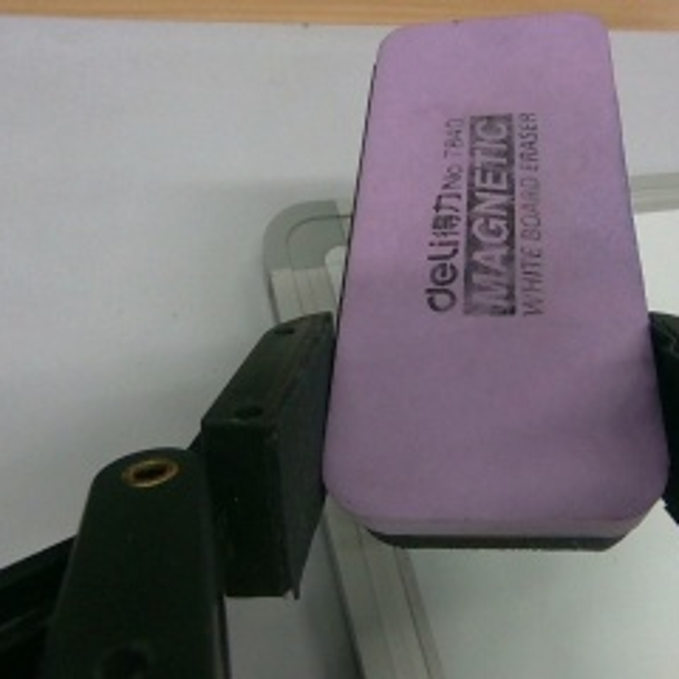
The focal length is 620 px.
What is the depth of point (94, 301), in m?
0.174
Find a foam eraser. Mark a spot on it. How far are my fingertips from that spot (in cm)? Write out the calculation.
Where the fingertips would meet: at (482, 380), depth ≈ 11.4 cm
Foam eraser: at (493, 428), depth ≈ 9.0 cm
Forward = object depth - fingertip depth = 9.0 - 11.4 = -2.4 cm
Right of the fingertips ≈ 0.0 cm
Down from the fingertips ≈ 0.5 cm
Straight-line distance = sqrt(forward^2 + right^2 + down^2) = sqrt((-2.4)^2 + 0.0^2 + 0.5^2) = 2.5 cm
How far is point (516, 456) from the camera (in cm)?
8.8
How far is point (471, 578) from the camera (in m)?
0.147
